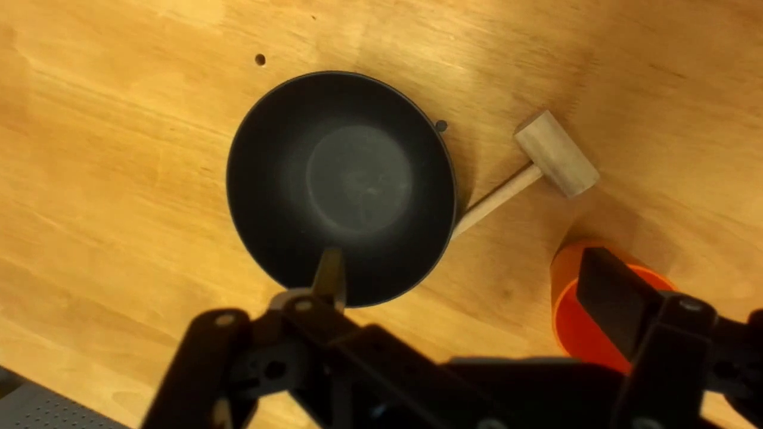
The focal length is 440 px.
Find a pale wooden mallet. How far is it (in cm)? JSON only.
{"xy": [563, 164], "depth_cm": 31.1}
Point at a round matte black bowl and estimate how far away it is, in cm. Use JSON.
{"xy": [343, 180], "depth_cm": 37.7}
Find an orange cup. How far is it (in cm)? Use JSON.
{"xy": [584, 341], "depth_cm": 30.7}
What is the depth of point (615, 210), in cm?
33.8
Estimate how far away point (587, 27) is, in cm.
30.8
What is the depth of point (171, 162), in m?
0.413
